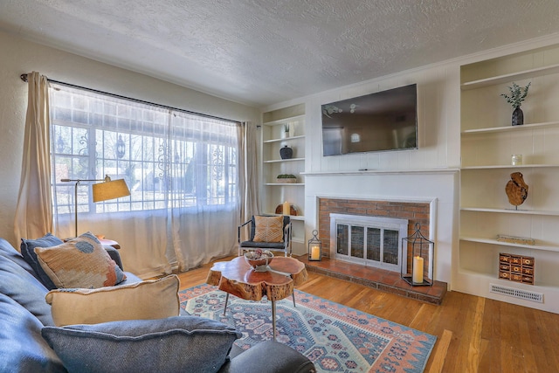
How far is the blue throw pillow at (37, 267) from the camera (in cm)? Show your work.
Endpoints: (48, 233), (48, 290)
Real span ≈ 33.5 cm
Apparent span = 290 − 233 = 57 px
Focal length ≈ 260 px
Depth = focal length × real span / apparent span = 260 × 33.5 / 57 = 152.8 cm
